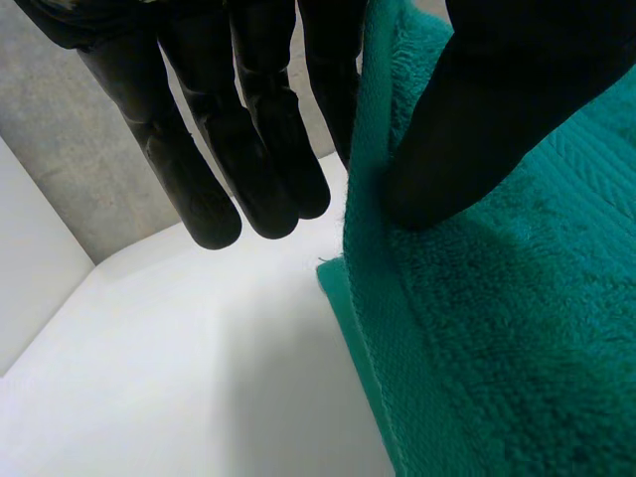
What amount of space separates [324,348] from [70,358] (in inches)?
9.41

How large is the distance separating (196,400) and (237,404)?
0.029 metres

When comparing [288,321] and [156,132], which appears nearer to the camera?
[156,132]

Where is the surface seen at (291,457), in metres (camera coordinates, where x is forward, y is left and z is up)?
(0.146, 0.010, -0.081)

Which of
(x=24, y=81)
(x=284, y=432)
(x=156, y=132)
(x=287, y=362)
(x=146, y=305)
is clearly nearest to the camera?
(x=156, y=132)

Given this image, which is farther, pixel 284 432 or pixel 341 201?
pixel 341 201

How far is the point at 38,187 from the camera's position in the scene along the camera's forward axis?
53.3 cm

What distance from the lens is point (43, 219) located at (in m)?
0.499

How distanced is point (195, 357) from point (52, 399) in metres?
0.117

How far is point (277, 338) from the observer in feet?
0.720

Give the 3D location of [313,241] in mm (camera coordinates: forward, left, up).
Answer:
(323, 4, 0)

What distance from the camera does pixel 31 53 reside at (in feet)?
1.570

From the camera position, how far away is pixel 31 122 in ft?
1.656

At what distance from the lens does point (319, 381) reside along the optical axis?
0.176 metres

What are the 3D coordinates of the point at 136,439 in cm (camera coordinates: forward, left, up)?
(19.2, 9.1, -9.8)

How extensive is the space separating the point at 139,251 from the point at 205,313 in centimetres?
29.1

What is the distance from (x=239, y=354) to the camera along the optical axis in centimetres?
22.0

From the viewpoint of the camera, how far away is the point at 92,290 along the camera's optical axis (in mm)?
458

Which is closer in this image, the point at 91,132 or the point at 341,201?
the point at 341,201

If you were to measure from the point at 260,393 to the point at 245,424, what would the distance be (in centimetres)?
1.7

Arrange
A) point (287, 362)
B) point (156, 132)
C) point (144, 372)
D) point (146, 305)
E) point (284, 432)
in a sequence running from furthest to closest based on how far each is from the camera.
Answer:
point (146, 305) → point (144, 372) → point (287, 362) → point (284, 432) → point (156, 132)

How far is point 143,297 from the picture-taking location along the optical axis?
36.8 centimetres

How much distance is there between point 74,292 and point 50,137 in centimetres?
21.0
